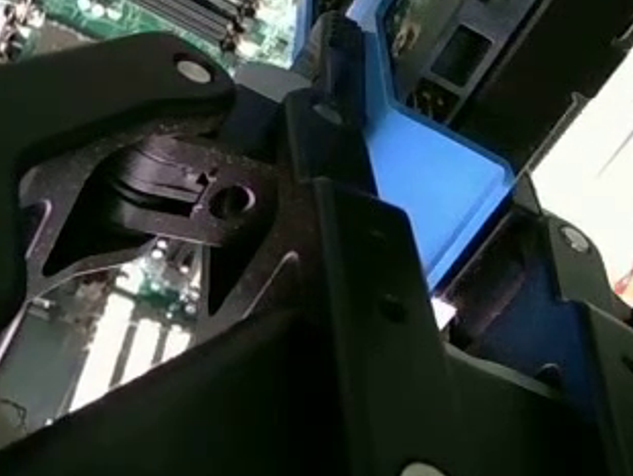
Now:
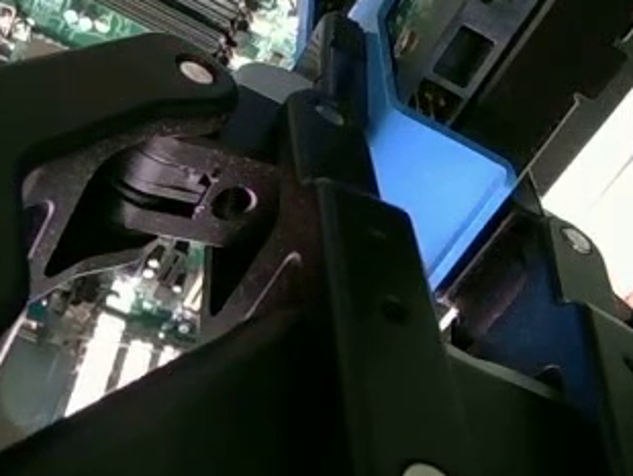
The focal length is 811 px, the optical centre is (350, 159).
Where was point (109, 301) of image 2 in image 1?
[118, 282]
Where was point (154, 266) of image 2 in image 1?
[162, 247]
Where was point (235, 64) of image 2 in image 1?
[242, 52]
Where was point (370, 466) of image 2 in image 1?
on the gripper
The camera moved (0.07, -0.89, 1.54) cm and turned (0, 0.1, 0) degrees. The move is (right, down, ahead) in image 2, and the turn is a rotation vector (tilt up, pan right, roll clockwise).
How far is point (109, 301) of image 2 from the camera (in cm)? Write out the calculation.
In image 1: (118, 282)
Lens distortion: small
Corrected for the turn = (118, 282) rotated by (0, -0.1, 0) degrees = (116, 282)
Parallax in y = 282 - 301 = -19 px
Pixels from centre = 282 - 159 = 123 px
Depth = (focal length · move down - pixels from centre · move ahead) / parallax = (811 · (-0.89) - 123 · 1.54) / (-19) = (-721.79 - 189.42) / (-19) = -911.21 / (-19) = 48.0 cm
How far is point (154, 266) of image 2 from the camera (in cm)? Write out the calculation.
In image 1: (162, 247)
Lens distortion: small
Corrected for the turn = (162, 247) rotated by (0, -0.1, 0) degrees = (161, 247)
Parallax in y = 247 - 266 = -19 px
Pixels from centre = 247 - 159 = 88 px
Depth = (focal length · move down - pixels from centre · move ahead) / parallax = (811 · (-0.89) - 88 · 1.54) / (-19) = (-721.79 - 135.52) / (-19) = -857.31 / (-19) = 45.1 cm
